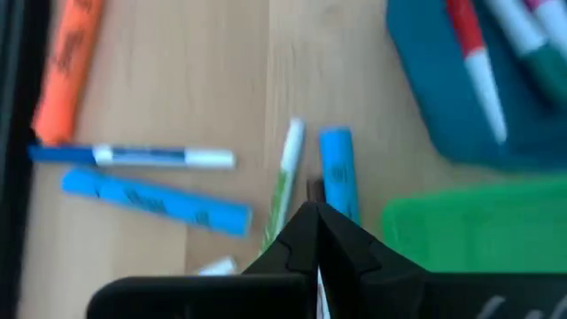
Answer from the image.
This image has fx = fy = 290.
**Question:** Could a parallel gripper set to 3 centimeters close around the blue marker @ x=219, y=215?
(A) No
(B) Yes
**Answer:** B

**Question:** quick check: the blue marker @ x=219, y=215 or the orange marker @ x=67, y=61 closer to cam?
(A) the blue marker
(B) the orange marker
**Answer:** A

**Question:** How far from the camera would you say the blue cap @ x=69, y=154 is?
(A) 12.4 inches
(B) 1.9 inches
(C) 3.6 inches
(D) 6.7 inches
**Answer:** D

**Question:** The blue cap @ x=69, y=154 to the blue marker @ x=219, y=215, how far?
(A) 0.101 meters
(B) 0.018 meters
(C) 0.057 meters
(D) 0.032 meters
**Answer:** A

